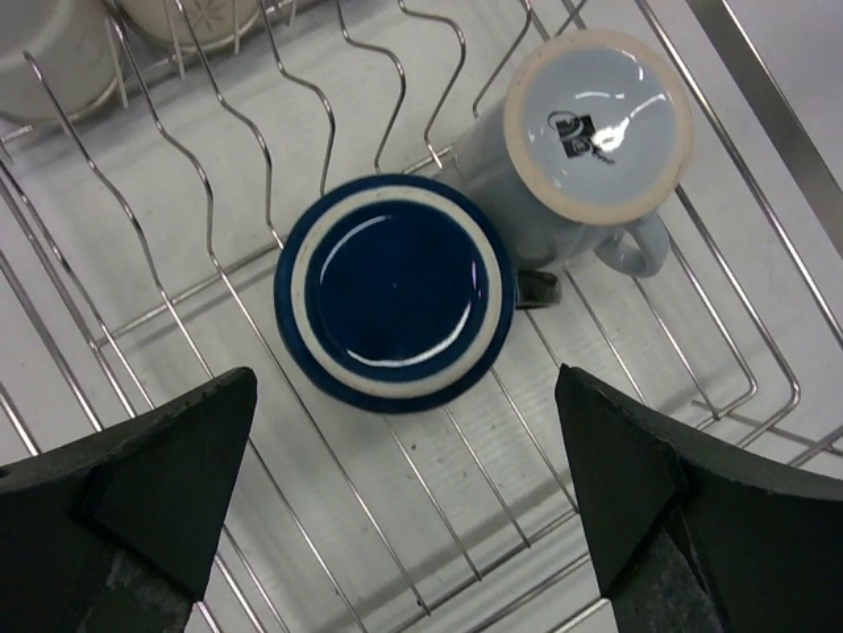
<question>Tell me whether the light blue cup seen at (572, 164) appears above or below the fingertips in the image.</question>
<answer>above</answer>
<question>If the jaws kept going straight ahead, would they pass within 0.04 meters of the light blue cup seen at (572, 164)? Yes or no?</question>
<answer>no</answer>
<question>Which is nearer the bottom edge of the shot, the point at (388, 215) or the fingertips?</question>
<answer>the fingertips</answer>
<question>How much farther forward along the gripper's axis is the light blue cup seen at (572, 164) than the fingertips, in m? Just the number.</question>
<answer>0.072</answer>
